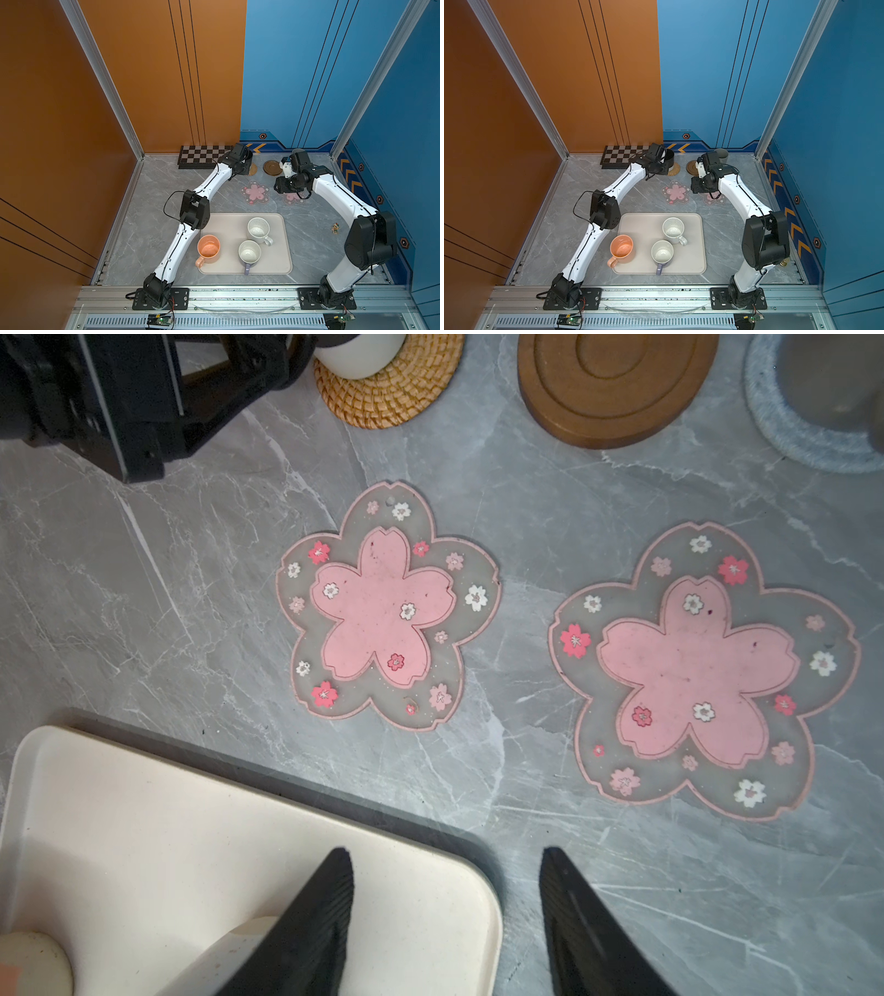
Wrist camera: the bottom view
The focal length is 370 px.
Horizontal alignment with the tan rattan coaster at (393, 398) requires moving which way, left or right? Left.
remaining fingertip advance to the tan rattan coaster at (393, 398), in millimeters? 231 mm.
